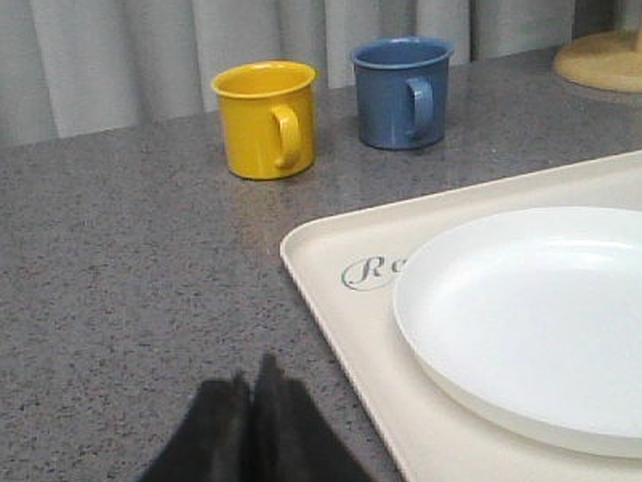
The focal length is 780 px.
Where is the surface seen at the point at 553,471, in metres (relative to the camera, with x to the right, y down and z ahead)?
(0.090, 0.090, 0.316)

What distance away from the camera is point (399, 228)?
1.651ft

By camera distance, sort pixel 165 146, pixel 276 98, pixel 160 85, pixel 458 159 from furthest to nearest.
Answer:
pixel 160 85, pixel 165 146, pixel 458 159, pixel 276 98

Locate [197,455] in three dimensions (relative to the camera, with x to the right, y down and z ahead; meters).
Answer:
(-0.015, 0.026, 0.094)

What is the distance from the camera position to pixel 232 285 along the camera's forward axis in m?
0.460

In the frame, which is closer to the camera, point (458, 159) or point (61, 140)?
point (458, 159)

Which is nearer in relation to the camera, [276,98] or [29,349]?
[29,349]

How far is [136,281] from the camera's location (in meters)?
0.472

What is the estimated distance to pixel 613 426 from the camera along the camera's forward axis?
0.335 m

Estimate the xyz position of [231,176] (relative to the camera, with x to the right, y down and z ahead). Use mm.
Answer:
(-69, -50, 603)

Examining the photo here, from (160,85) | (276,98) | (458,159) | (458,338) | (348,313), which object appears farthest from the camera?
(160,85)

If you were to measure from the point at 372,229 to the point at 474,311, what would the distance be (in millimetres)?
108

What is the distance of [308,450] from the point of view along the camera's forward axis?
0.314 feet

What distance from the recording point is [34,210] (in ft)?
1.881

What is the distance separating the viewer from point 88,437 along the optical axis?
34.9cm

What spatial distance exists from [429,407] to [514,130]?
1.139 feet

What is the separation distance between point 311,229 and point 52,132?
340mm

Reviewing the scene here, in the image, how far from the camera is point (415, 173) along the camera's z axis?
0.585 meters

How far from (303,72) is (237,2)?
0.161 metres

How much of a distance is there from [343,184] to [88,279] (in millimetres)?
199

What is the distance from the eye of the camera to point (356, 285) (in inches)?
17.62

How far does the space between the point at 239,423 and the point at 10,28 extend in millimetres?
651

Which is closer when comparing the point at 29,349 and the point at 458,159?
the point at 29,349
